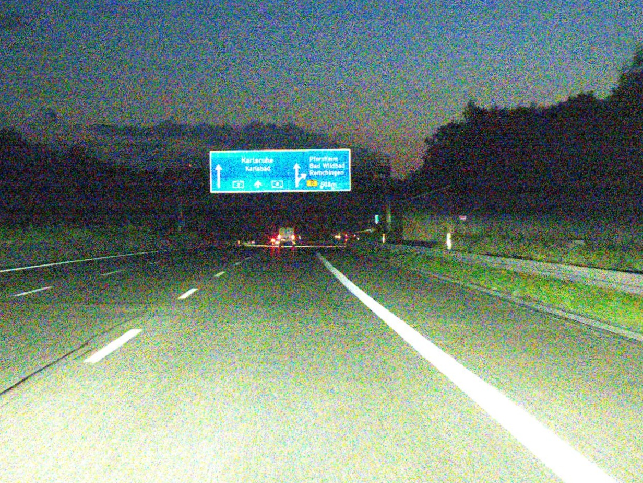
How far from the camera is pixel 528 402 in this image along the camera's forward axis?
51.2 ft

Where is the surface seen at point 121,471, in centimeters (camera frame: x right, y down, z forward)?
(-123, 140, 1099)

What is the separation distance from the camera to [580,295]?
1269 inches

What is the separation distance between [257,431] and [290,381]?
13.5 feet

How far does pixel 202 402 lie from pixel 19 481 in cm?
474

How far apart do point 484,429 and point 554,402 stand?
2244 mm

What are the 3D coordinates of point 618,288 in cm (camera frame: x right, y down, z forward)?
(507, 80, 3061)

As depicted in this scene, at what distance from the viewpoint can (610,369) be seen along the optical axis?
63.9 feet

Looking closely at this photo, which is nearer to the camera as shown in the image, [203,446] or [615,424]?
[203,446]

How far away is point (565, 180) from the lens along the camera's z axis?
179 feet

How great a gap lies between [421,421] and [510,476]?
9.64 feet

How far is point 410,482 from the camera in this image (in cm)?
1069

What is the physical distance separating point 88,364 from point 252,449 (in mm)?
7108

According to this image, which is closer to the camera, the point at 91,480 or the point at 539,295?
the point at 91,480

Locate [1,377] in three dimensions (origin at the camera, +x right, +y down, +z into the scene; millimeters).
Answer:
(-3121, 1316, 17392)

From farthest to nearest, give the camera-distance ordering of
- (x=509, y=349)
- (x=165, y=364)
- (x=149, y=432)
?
(x=509, y=349), (x=165, y=364), (x=149, y=432)

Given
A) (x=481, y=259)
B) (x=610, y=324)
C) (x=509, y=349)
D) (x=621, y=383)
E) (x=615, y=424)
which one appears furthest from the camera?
(x=481, y=259)

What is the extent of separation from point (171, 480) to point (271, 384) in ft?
21.1

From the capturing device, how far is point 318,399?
15.7 metres

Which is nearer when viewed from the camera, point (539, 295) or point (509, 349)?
point (509, 349)

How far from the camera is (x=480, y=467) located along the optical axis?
1135 centimetres

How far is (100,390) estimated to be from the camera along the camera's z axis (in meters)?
16.1

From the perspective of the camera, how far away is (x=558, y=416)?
1450cm
